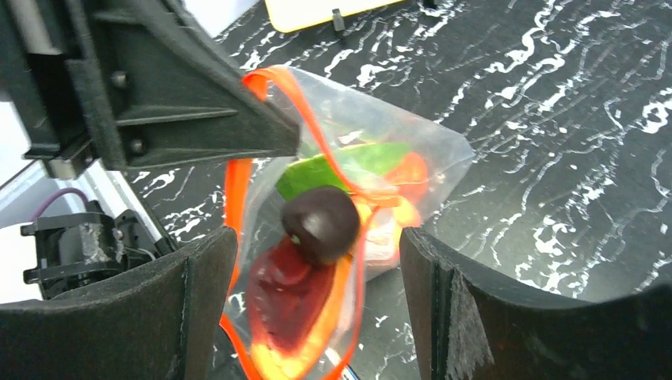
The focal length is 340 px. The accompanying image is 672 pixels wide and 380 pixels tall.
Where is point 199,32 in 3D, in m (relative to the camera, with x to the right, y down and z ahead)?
(-0.061, -0.072, 0.151)

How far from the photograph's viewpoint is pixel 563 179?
15.29 inches

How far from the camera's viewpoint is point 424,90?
1.518 feet

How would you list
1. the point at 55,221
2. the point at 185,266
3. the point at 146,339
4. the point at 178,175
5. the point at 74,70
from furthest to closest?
the point at 178,175, the point at 55,221, the point at 74,70, the point at 185,266, the point at 146,339

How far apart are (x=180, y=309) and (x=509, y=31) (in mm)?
536

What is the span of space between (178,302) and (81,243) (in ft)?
1.016

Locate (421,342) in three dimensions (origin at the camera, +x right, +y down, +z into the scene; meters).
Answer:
(0.029, 0.051, 0.116)

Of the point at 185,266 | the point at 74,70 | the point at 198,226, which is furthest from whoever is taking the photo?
the point at 198,226

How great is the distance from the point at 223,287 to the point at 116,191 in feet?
1.546

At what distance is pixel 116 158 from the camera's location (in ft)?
0.476

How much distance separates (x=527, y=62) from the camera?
0.449 m

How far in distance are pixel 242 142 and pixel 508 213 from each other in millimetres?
329

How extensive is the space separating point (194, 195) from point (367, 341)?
29.7cm

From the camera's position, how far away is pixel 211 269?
4.58 inches

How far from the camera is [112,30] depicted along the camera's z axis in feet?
0.418

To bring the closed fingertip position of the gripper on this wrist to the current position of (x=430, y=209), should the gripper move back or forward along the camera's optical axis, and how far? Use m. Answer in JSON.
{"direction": "forward", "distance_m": 0.256}

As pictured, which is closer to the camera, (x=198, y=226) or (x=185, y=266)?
(x=185, y=266)

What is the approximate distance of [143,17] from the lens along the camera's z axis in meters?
0.123

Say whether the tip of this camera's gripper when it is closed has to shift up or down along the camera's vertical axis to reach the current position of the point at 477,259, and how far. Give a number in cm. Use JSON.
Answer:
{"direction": "down", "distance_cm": 5.5}

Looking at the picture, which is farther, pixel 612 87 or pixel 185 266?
pixel 612 87

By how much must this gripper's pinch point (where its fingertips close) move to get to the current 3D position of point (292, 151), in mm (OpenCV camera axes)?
(-14, -38, 26)

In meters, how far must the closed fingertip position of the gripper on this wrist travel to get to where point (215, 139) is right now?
0.067

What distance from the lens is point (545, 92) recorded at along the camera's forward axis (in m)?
0.429

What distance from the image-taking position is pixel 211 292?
0.116 m

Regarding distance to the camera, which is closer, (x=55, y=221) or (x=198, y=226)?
(x=55, y=221)

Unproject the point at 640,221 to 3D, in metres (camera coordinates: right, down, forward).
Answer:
(0.322, 0.029, 0.359)

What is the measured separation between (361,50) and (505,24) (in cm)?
20.2
